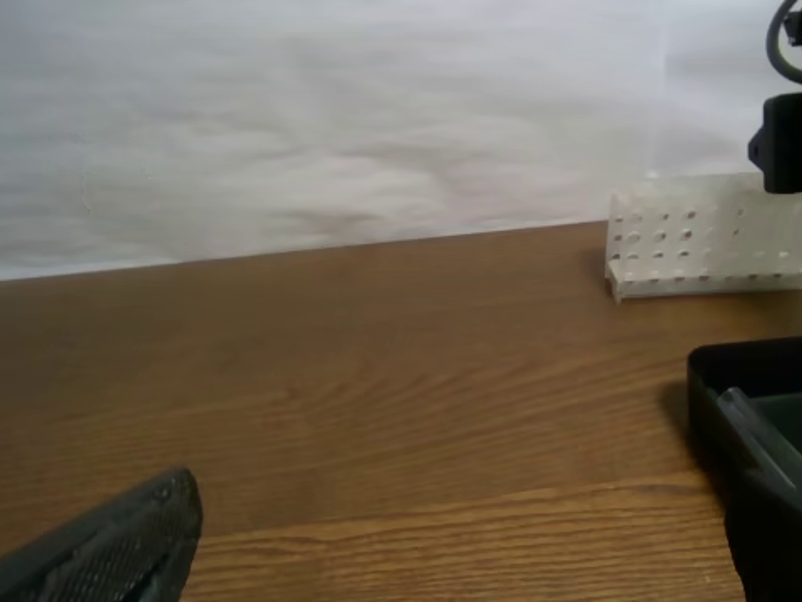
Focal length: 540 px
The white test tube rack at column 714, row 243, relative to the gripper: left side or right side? right
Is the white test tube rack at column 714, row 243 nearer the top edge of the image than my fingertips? yes
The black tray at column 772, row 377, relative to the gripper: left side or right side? right
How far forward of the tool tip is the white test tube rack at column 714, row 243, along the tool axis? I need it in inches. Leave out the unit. 15
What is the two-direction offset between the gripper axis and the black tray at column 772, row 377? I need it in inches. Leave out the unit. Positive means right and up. (8, -5)
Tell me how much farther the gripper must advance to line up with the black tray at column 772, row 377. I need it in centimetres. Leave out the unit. 24
